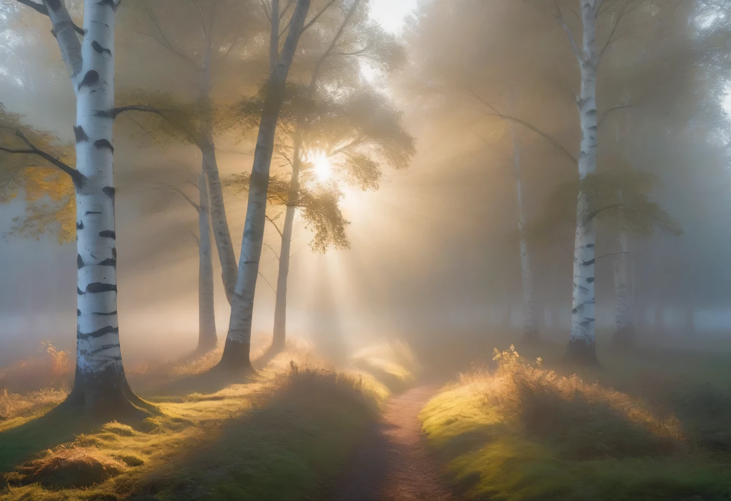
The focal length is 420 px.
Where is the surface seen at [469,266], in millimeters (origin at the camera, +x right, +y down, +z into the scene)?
(8977, 1426, 36656)

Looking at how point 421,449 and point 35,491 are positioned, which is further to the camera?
point 421,449

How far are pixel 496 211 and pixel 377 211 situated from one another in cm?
1099

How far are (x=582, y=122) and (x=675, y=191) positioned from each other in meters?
19.6

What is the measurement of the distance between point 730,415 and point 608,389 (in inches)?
94.1

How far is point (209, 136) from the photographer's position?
45.1 feet

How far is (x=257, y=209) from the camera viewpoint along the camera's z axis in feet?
40.6

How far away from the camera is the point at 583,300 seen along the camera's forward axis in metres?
13.7

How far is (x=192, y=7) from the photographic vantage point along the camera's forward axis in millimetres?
14641

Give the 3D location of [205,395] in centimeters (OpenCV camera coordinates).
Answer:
(-373, 336, 985)

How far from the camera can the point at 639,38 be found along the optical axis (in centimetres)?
1730

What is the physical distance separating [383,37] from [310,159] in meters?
5.64

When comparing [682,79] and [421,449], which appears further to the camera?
[682,79]

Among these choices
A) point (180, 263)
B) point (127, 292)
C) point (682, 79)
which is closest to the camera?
point (682, 79)

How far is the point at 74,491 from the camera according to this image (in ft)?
15.1

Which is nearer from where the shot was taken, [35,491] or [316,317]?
[35,491]

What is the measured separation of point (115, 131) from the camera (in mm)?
13547

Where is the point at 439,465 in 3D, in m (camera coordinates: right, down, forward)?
(1.36, 3.92, 7.73)

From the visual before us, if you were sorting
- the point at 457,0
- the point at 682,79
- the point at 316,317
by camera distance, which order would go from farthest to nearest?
the point at 316,317 > the point at 457,0 > the point at 682,79

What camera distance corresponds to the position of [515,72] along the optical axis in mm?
17172

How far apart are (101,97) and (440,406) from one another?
1062 centimetres

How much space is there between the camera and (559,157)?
21906 mm

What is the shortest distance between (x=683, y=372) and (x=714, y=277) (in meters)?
38.2
